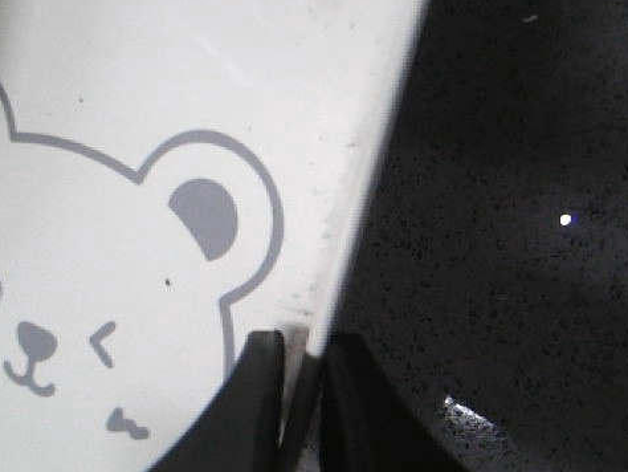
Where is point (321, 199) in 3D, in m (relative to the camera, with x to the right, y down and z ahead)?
(0.001, -0.007, 0.124)

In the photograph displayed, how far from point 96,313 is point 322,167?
60 mm

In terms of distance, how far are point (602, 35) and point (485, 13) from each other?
3.9 centimetres

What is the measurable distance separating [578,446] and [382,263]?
8.7 cm

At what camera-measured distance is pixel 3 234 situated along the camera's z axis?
15.0cm

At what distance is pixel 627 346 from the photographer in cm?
21.1

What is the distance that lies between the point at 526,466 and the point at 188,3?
7.06 inches

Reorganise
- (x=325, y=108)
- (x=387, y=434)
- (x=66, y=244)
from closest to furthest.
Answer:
(x=387, y=434), (x=325, y=108), (x=66, y=244)

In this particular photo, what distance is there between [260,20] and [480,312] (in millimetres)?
142

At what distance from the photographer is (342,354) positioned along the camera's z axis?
0.344 feet

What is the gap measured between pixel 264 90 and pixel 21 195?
0.207 ft

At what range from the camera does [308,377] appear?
0.354 ft

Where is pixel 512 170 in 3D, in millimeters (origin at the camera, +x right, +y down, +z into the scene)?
(68, -23, 227)

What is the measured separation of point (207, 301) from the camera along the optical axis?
133 mm

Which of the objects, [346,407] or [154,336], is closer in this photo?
[346,407]

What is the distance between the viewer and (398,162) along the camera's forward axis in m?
0.242

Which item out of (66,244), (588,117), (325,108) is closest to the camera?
(325,108)

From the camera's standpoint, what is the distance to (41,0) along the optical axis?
0.454ft

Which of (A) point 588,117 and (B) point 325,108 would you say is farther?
(A) point 588,117

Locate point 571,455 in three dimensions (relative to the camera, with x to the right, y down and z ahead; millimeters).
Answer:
(83, 70, 215)

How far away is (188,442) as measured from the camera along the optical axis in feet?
0.266

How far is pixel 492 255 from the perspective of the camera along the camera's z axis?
0.746ft

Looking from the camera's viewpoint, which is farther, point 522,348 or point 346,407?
point 522,348
